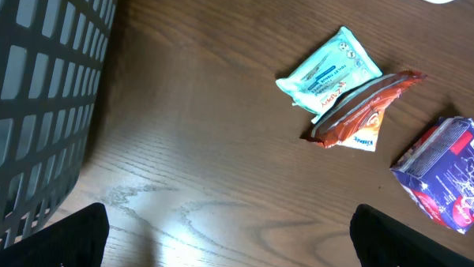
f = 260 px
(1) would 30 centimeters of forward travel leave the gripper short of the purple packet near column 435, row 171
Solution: no
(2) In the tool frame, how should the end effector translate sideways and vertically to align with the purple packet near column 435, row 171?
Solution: Go 28.5 centimeters right and 13.4 centimeters down.
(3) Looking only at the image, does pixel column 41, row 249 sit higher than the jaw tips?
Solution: No.
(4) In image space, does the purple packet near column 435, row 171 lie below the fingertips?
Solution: No.
